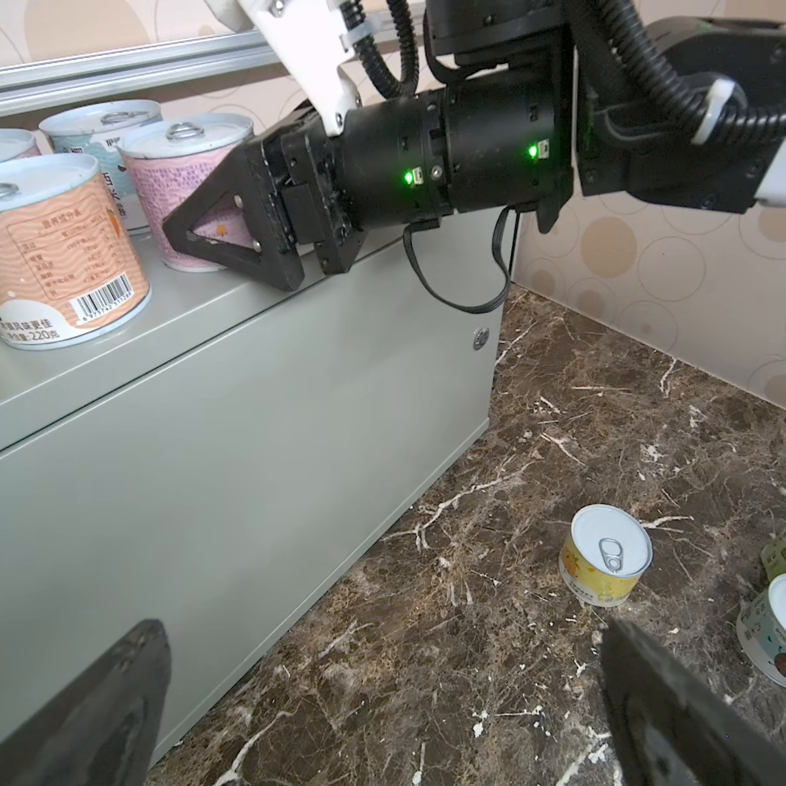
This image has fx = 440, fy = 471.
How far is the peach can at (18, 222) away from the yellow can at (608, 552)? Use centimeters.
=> 50 cm
